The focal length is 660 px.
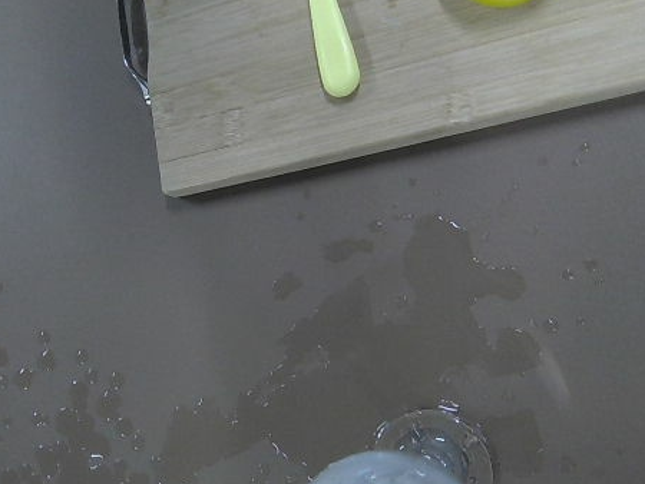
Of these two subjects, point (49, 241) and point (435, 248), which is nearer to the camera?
point (435, 248)

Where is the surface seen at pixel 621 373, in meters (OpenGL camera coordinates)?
(0.156, -0.069, -0.353)

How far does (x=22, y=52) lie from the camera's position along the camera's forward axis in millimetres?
475

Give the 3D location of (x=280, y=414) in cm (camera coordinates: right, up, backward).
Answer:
(-2.6, -10.6, -39.9)

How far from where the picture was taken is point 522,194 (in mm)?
376

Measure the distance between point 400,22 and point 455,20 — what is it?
3.0 centimetres

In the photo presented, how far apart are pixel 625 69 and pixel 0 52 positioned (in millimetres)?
414

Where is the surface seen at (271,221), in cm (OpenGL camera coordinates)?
(-3.2, 1.3, -41.3)

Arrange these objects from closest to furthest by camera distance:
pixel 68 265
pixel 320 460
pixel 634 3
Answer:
1. pixel 634 3
2. pixel 320 460
3. pixel 68 265

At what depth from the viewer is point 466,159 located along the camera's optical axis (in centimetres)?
38.6

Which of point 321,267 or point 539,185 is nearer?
point 539,185

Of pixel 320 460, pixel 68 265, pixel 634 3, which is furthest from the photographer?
pixel 68 265

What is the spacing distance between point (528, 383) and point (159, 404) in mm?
227

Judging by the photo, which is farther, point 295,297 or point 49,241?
point 49,241

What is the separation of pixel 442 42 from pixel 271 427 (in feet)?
0.805

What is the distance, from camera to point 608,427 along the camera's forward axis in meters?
0.352

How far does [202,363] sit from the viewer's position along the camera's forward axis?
0.416 metres

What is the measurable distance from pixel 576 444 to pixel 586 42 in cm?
21.2

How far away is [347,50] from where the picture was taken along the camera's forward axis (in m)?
0.384

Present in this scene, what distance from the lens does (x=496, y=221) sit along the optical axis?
0.378 m

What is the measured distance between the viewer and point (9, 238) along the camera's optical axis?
1.522 feet

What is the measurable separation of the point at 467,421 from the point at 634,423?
0.275 feet

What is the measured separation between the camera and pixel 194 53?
419 millimetres
